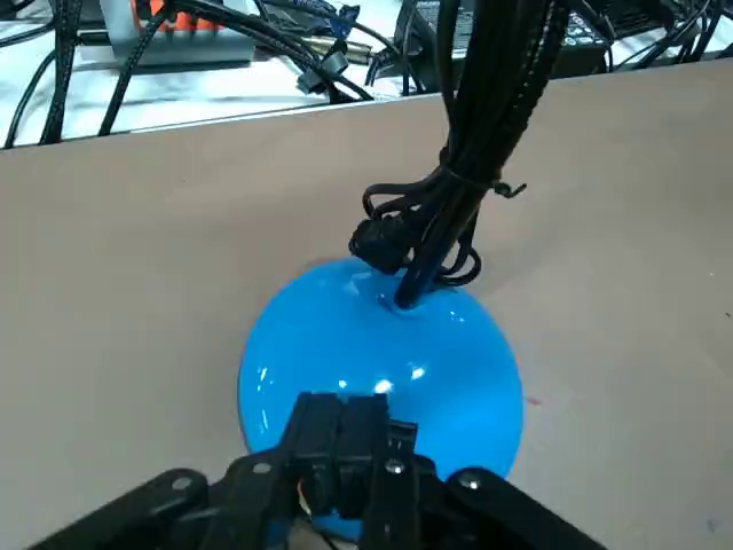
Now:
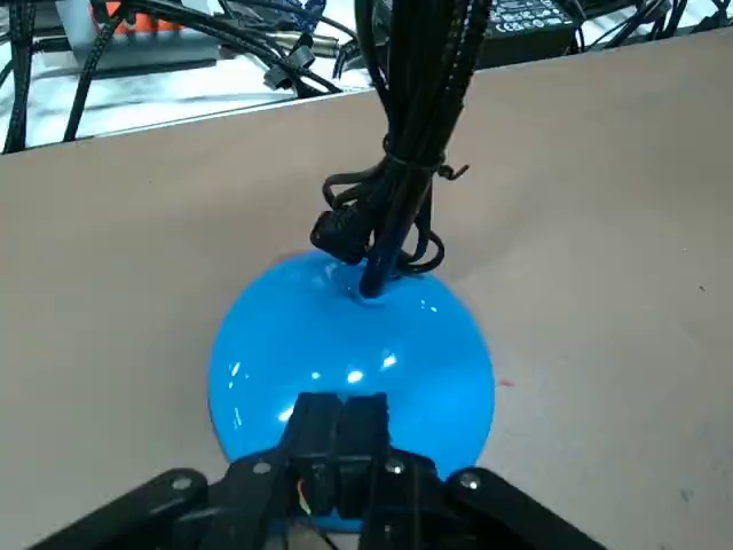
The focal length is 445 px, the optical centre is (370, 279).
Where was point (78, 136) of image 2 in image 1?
[114, 131]
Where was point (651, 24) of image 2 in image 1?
[678, 47]
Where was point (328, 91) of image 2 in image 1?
[360, 97]
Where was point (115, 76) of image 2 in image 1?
[152, 72]
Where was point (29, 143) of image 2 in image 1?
[65, 135]
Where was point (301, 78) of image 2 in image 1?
[335, 83]
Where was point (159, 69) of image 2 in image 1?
[195, 67]
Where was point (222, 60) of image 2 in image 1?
[256, 61]
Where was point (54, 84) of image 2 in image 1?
[91, 77]
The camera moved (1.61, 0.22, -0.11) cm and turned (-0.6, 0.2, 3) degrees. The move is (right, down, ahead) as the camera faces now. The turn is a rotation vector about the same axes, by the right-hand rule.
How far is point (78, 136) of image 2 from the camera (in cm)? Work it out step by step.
In image 1: (114, 131)
Lens distortion: small
With the camera's turn undone = (114, 131) rotated by (0.6, -0.2, -3) degrees = (103, 139)
Shift in x = 103 - 78 = 25 px
Pixels from centre = 103 - 370 = -267 px
Depth = (focal length × move right - pixels from centre × move ahead) / shift = (445 × 1.61 - (-267) × (-0.11)) / 25 = (716.45 - 29.37) / 25 = 687.08 / 25 = 27.5 cm
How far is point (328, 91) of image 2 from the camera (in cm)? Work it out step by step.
In image 1: (360, 97)
Lens distortion: small
With the camera's turn undone = (360, 97) rotated by (0.6, -0.2, -3) degrees = (349, 92)
Shift in x = 349 - 328 = 21 px
Pixels from centre = 349 - 370 = -21 px
Depth = (focal length × move right - pixels from centre × move ahead) / shift = (445 × 1.61 - (-21) × (-0.11)) / 21 = (716.45 - 2.31) / 21 = 714.14 / 21 = 34.0 cm
